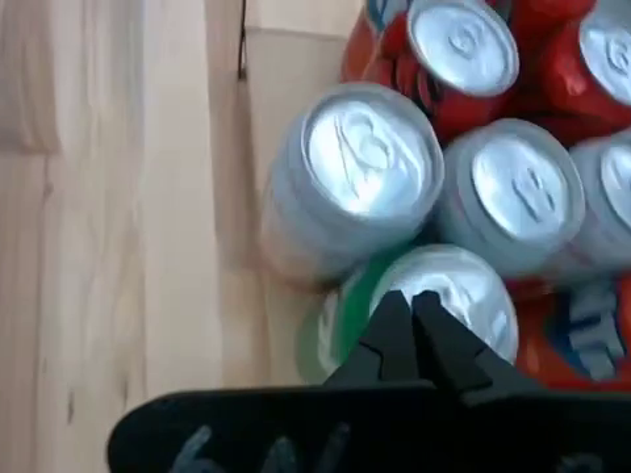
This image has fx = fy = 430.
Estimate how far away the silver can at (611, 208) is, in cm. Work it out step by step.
Actual span: about 6.2 cm
Edges: (594, 141), (626, 267)
Span in the image = sqrt((626 - 594)^2 + (267 - 141)^2) = 130 px
Distance = focal length * actual span / span in the image = 430 * 6.2 / 130 = 20.5 cm
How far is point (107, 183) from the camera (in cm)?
27.2
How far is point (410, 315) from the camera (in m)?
0.09
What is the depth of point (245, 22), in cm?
34.1
